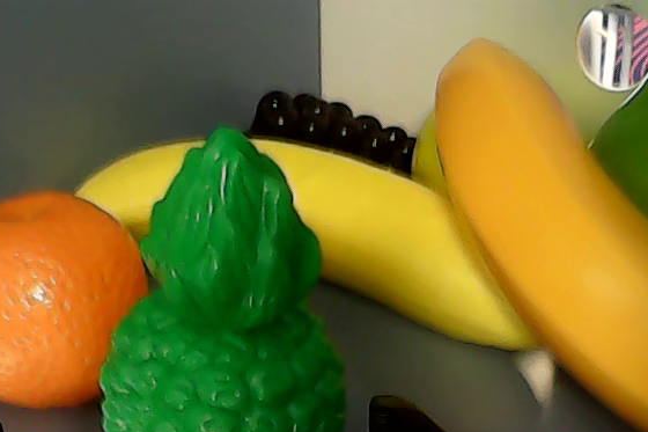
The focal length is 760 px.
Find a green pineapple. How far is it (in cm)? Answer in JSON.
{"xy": [222, 382], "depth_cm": 11.0}
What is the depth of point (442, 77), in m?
0.202
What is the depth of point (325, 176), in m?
0.209
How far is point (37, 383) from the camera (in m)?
0.156
